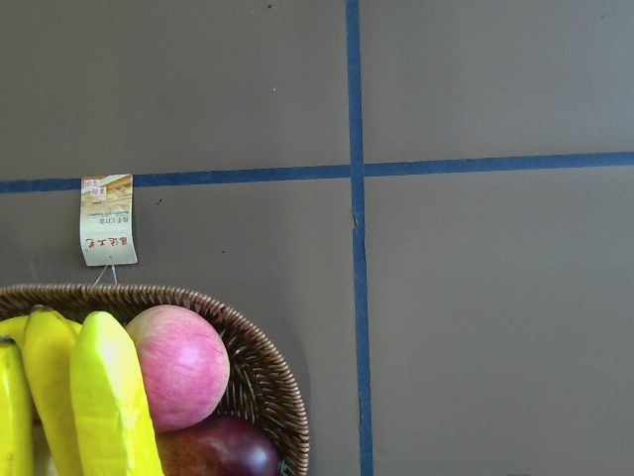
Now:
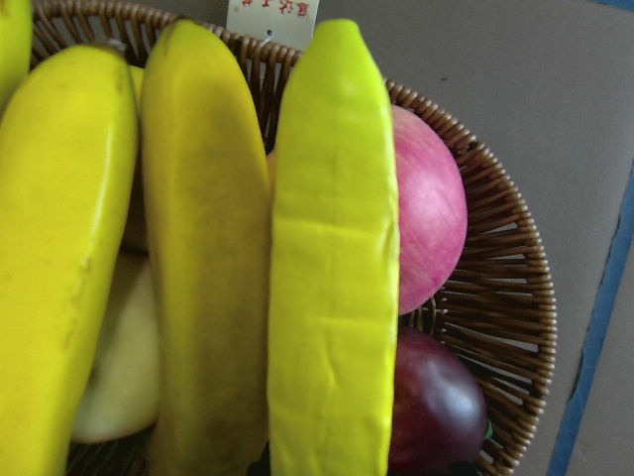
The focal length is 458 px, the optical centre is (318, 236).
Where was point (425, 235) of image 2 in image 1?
[176, 389]
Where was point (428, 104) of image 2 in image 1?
[191, 293]
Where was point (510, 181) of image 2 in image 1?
[250, 324]
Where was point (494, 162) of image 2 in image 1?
[237, 315]
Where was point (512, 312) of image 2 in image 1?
[281, 393]
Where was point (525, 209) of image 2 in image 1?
[263, 337]
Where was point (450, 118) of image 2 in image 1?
[205, 298]
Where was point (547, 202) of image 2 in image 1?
[308, 308]
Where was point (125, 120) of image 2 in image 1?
[14, 379]
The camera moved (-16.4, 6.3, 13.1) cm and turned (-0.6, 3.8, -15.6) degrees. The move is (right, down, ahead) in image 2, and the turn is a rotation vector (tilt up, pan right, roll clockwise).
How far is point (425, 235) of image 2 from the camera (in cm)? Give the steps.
Match in image 1: (176, 389)
Lens distortion: small
Corrected for the turn = (176, 389) rotated by (0.6, -3.8, 15.6) degrees = (106, 339)
Parallax in x = 106 - 425 = -319 px
Pixels from centre = 106 - 318 = -212 px
Depth = (focal length · move right - pixels from centre · move ahead) / parallax = (458 · (-16.4) - (-212) · 13.1) / (-319) = (-7511.2 - (-2777.2)) / (-319) = -4734 / (-319) = 14.8 cm
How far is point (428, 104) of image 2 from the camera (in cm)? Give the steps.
Match in image 1: (191, 293)
Lens distortion: small
Corrected for the turn = (191, 293) rotated by (0.6, -3.8, 15.6) degrees = (148, 248)
Parallax in x = 148 - 428 = -280 px
Pixels from centre = 148 - 318 = -170 px
Depth = (focal length · move right - pixels from centre · move ahead) / parallax = (458 · (-16.4) - (-170) · 13.1) / (-280) = (-7511.2 - (-2227)) / (-280) = -5284.2 / (-280) = 18.9 cm
